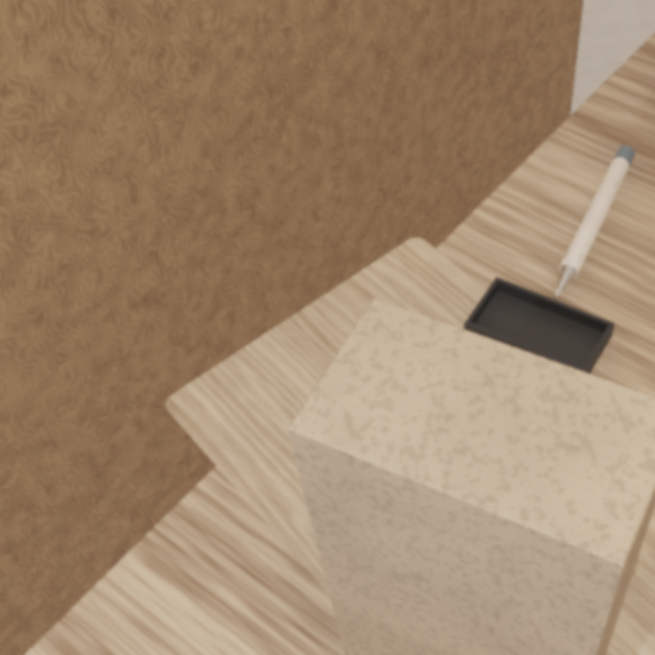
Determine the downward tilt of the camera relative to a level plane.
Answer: Around 51°
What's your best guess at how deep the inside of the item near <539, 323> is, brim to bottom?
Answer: Around 0.9 centimetres
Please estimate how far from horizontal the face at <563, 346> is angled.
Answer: Around 0°
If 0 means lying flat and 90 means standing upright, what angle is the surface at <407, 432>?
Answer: Around 0°
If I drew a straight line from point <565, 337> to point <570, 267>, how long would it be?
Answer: Around 5.1 centimetres
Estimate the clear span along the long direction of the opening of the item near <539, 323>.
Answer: Around 7.5 centimetres
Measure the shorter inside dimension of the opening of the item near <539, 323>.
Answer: Around 3.8 centimetres
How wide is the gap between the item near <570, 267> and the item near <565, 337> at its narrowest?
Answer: Around 0.7 centimetres
